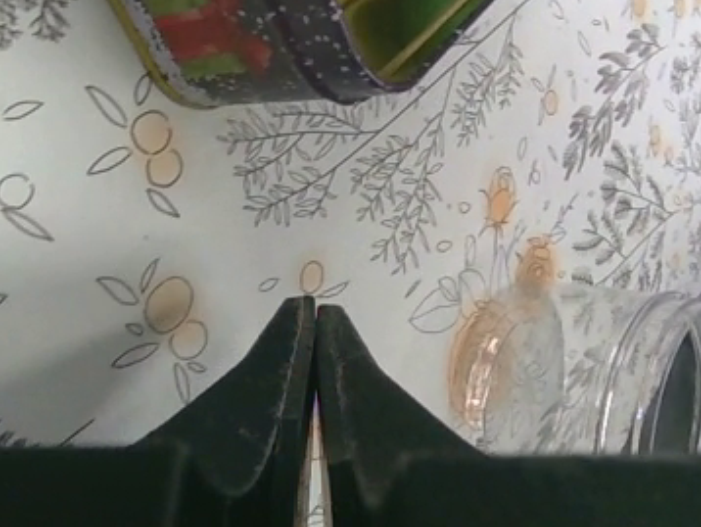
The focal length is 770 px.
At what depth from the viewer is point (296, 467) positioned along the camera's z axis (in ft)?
0.269

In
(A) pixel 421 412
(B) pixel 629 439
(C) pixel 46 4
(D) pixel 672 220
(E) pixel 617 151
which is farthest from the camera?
(D) pixel 672 220

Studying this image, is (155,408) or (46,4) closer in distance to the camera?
(46,4)

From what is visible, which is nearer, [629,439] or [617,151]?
[629,439]

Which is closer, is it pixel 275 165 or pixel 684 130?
pixel 275 165

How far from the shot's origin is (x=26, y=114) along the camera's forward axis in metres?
0.136

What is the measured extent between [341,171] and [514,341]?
91 millimetres

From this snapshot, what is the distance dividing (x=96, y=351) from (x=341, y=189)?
78 mm

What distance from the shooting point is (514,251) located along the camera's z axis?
268 millimetres

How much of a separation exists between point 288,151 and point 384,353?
68 mm

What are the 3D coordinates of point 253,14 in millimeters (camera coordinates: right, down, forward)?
(-15, -38, 116)

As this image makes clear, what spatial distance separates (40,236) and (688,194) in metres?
0.337

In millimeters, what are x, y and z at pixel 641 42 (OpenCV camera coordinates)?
(126, -96, 332)

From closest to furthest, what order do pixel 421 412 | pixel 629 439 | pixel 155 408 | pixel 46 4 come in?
pixel 421 412, pixel 46 4, pixel 155 408, pixel 629 439

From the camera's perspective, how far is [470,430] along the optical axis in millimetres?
246

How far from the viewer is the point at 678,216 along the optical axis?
38.2 cm

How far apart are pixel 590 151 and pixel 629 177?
0.132 ft

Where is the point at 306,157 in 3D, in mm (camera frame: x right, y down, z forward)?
(-11, -26, 190)

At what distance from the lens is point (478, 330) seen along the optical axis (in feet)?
0.838

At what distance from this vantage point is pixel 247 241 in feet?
0.586

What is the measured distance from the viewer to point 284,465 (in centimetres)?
7.7

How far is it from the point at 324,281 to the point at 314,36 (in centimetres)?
9.7

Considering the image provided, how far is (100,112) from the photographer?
0.483ft
